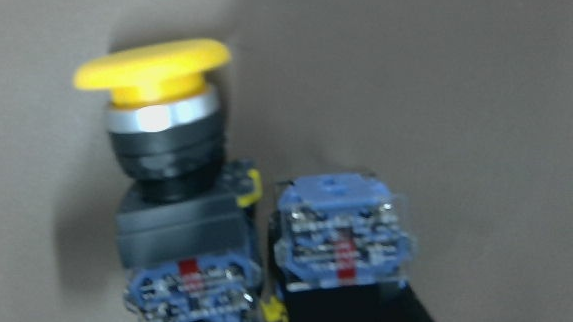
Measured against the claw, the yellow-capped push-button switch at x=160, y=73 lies left.
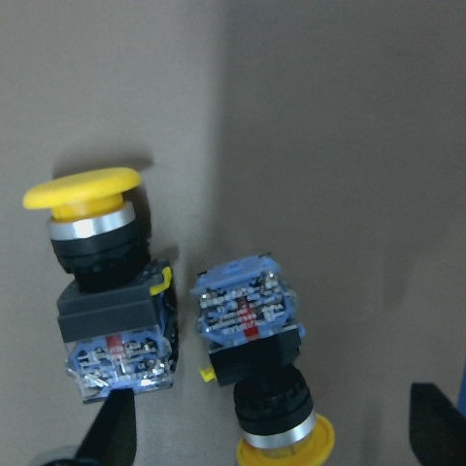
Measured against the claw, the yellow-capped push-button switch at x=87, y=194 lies left.
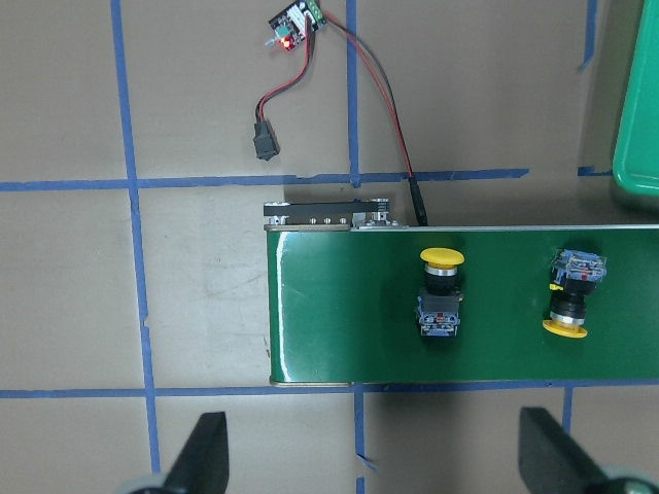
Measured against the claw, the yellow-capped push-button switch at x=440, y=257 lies right.
